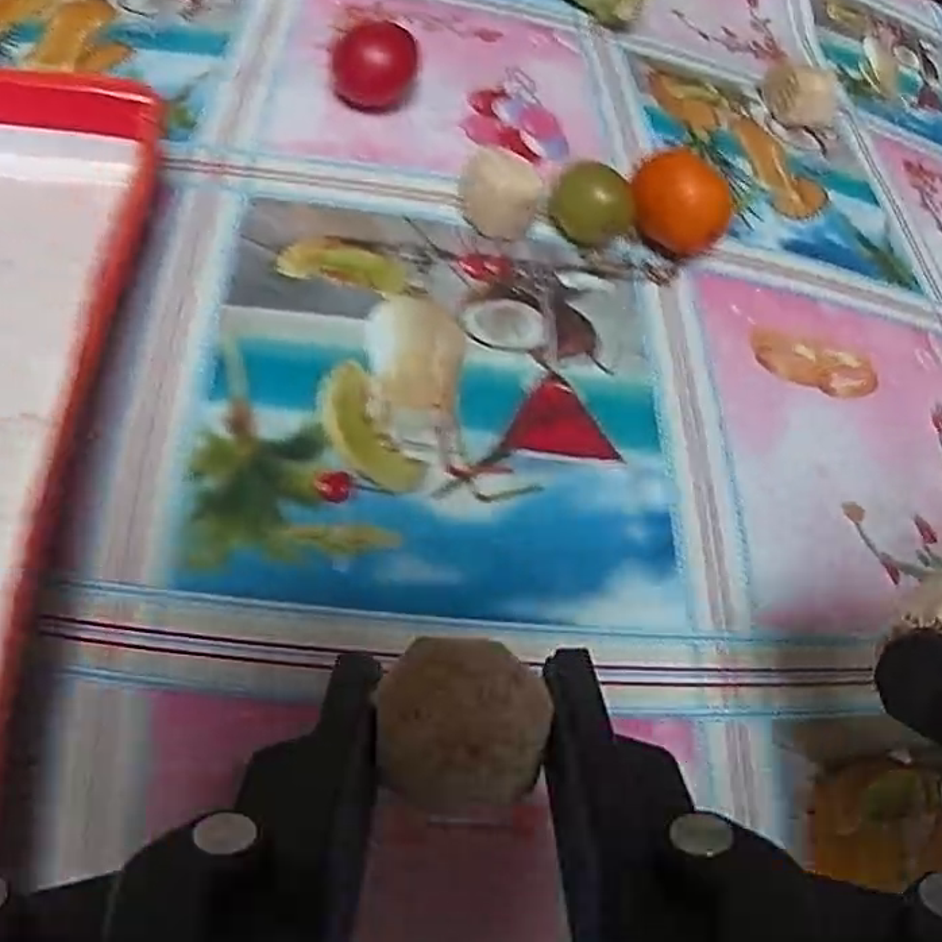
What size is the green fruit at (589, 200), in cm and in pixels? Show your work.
Actual size ≈ 2.5 cm
Edges: (572, 166), (609, 240)
Apparent size = √((609 − 572)² + (240 − 166)²) = 83 px
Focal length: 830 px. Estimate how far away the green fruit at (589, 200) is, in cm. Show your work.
Distance from the camera = focal length × actual size / apparent size = 830 × 2.5 / 83 = 25.0 cm
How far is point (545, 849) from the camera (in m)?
0.157
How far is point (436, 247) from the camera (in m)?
0.236
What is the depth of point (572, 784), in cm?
9.0
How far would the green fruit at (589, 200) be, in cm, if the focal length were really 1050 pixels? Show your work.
Distance from the camera = focal length × actual size / apparent size = 1050 × 2.5 / 83 = 31.6 cm
